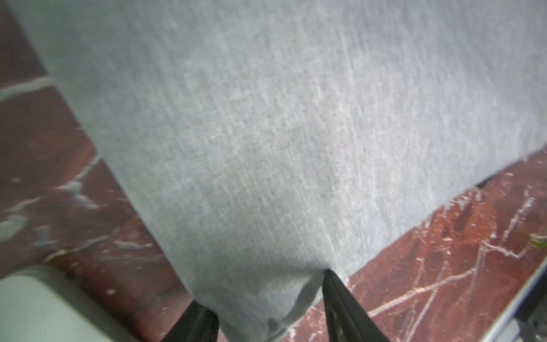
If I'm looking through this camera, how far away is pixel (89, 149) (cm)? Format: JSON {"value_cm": 8.6}
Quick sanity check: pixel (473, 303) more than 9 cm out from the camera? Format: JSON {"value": true}
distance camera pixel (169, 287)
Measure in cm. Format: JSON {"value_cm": 10.2}
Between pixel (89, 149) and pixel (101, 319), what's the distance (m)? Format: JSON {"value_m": 0.072}
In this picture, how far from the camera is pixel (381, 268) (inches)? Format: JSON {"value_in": 5.7}
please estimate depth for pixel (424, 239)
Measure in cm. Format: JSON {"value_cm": 15.7}
